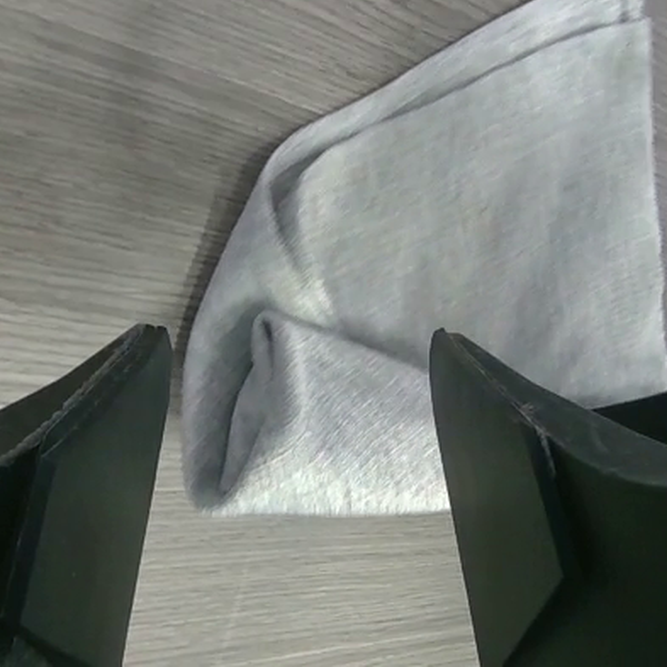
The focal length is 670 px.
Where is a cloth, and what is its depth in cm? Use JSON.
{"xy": [476, 199], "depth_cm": 24.0}
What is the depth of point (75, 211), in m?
0.175
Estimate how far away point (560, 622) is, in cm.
7.5
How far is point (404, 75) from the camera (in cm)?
21.1
